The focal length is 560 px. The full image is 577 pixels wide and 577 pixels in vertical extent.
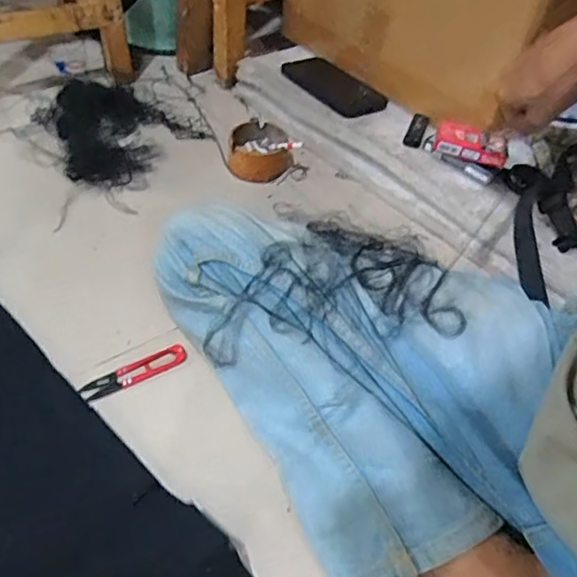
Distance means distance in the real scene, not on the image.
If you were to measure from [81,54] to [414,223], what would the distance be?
0.66m

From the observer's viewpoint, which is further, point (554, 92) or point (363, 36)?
point (363, 36)

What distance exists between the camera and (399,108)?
78.9 cm

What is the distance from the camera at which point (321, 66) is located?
86.7 centimetres

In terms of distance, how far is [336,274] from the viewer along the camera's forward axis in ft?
1.62

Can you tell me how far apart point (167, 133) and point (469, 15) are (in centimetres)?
43.0

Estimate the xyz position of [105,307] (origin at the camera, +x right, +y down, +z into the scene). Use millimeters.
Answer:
(-199, 19, 595)

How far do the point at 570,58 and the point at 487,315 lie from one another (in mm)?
223

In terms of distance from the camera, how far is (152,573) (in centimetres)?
42.6

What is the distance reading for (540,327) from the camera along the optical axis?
470mm

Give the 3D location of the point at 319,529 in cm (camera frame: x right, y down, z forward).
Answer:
(2.1, 18.0, 44.6)

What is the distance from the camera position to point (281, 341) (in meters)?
0.49

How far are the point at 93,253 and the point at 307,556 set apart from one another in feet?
1.31

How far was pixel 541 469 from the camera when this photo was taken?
0.38m

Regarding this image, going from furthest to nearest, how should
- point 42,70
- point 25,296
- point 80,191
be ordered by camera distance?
point 42,70, point 80,191, point 25,296

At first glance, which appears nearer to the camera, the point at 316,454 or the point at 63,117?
the point at 316,454

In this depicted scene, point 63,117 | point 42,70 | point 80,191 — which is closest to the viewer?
point 80,191

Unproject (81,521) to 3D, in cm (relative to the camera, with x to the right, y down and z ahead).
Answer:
(-16.6, 18.5, 44.8)

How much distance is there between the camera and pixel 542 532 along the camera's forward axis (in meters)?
0.39

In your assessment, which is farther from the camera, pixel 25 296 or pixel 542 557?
pixel 25 296

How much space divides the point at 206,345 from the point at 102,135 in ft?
1.41

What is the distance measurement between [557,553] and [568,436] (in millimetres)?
74

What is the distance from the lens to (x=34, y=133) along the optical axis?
2.575ft
